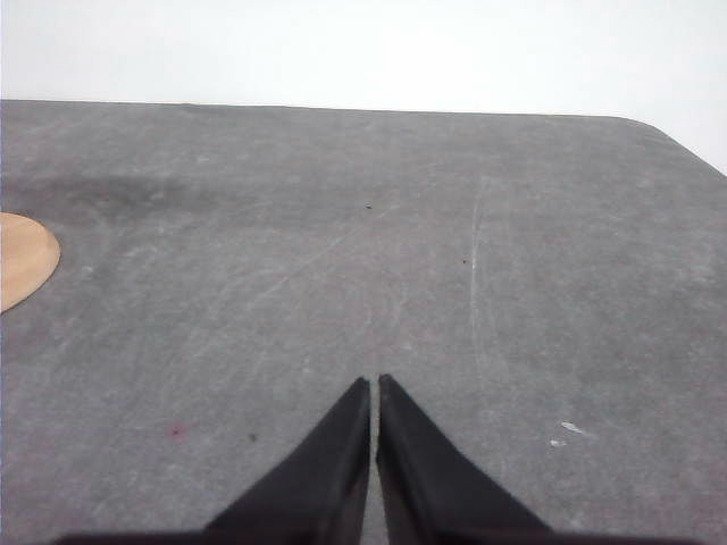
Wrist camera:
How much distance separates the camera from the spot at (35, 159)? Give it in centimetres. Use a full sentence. From the viewpoint of this photo, the spot at (35, 159) is 51.1 centimetres away.
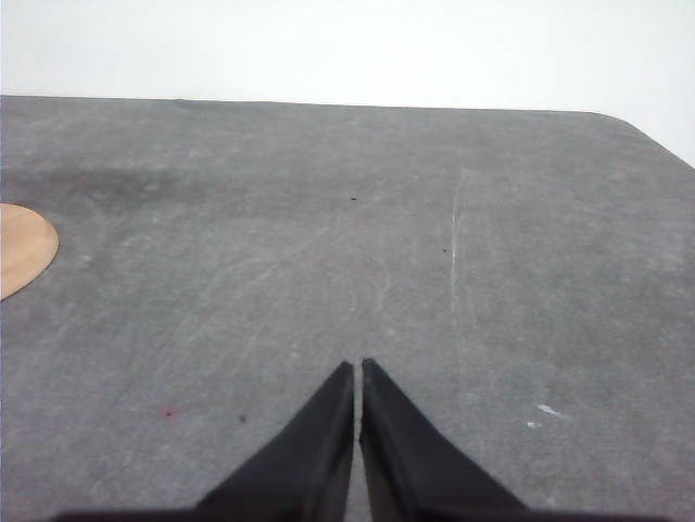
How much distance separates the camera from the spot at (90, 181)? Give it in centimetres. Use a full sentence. From the viewpoint of this photo, the spot at (90, 181) is 46.3 centimetres away.
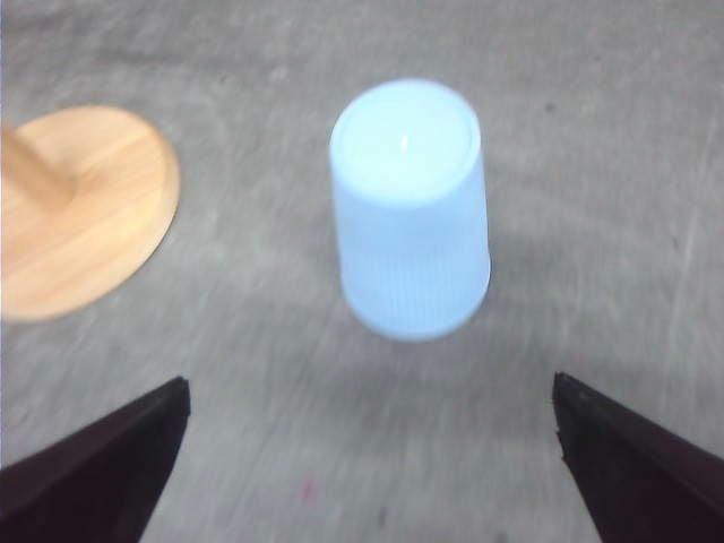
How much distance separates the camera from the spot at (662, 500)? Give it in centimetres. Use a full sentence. From the viewpoint of this photo, the spot at (662, 500) is 7.6 centimetres away.
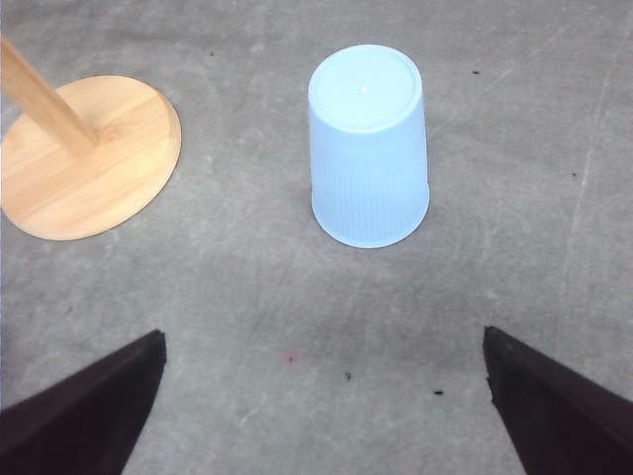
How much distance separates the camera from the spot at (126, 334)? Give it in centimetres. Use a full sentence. From the viewpoint of this photo, the spot at (126, 334) is 29.7 centimetres away.
